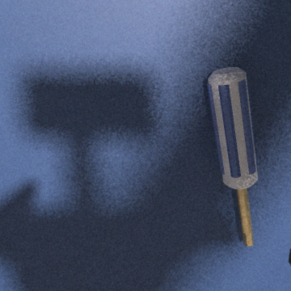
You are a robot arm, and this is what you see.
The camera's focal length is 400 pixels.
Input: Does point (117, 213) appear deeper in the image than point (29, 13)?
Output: yes
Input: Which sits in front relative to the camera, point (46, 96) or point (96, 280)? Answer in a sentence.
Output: I'd say point (46, 96).
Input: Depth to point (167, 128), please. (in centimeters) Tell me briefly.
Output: 23.8 cm or so.
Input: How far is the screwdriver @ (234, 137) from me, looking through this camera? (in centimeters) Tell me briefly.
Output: 21.7 cm, roughly.
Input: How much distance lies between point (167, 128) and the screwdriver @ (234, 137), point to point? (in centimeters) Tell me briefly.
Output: Roughly 4.2 cm.
